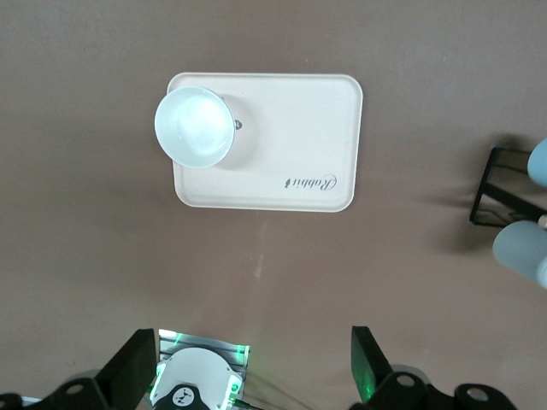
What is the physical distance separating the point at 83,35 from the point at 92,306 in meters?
0.508

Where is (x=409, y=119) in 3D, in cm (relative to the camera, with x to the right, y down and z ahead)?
(21.1, -14.1, 52.0)

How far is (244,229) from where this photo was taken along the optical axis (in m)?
0.600

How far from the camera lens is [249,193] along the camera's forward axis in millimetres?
577

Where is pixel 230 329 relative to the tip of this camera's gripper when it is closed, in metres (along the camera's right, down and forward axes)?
(-0.083, 0.185, 0.511)

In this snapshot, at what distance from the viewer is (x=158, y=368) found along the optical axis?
682mm

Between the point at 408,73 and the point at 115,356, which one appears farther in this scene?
the point at 408,73

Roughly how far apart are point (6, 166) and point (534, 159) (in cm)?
84.5

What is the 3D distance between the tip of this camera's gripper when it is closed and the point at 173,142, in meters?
0.420

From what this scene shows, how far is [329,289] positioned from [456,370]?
0.323 metres

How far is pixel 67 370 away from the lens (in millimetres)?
744

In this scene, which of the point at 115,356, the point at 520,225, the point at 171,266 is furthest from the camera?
the point at 171,266

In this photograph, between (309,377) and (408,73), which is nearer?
(408,73)

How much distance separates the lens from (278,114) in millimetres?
530

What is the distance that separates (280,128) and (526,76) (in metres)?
0.375

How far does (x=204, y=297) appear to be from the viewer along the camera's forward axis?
654 millimetres

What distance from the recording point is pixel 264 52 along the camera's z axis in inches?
19.72

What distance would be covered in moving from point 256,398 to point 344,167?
0.548 m

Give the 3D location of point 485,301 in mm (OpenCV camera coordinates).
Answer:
(393, 173, 616)

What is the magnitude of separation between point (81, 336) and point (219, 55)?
0.645 m

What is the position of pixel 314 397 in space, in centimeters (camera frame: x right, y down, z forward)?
(8.3, 41.5, 72.2)

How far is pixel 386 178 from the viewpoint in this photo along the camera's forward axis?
554 millimetres

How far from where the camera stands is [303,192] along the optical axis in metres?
0.570

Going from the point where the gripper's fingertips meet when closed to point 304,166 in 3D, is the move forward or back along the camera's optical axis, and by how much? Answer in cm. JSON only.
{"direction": "forward", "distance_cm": 39.1}

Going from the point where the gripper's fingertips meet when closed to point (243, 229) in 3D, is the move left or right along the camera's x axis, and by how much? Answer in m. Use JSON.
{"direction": "left", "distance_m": 0.049}

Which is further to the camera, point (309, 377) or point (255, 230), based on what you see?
point (309, 377)

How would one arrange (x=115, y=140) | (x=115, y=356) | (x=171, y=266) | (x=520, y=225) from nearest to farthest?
(x=115, y=356), (x=520, y=225), (x=115, y=140), (x=171, y=266)
